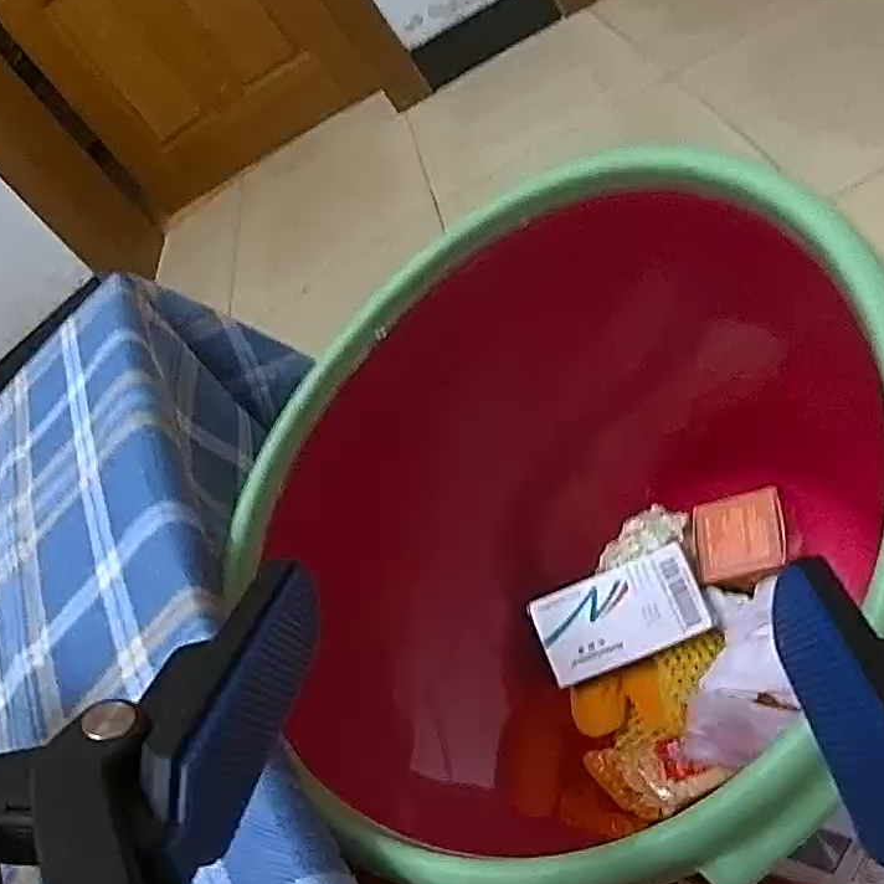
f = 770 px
Where would the orange box located at (741, 533) land, top or bottom, once the image is given a quarter-turn counterclockwise?
Answer: top
Splitting the image down the middle and listing items per half, on which half's list, right or left, does the orange box located at (741, 533) appear?
Answer: right
